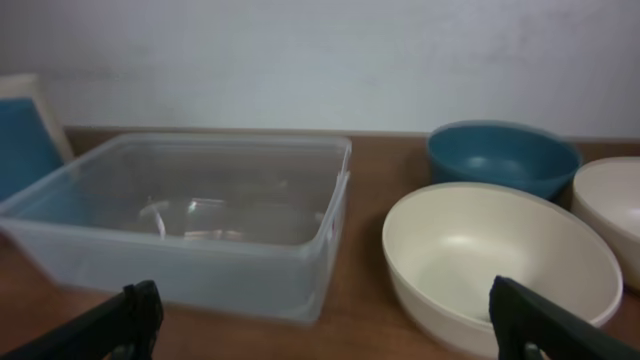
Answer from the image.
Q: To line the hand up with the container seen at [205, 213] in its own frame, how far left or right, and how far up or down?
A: 15.3 cm to the left, 15.3 cm down
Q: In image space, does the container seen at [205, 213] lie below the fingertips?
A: no
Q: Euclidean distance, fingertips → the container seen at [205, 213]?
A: 37.4 cm
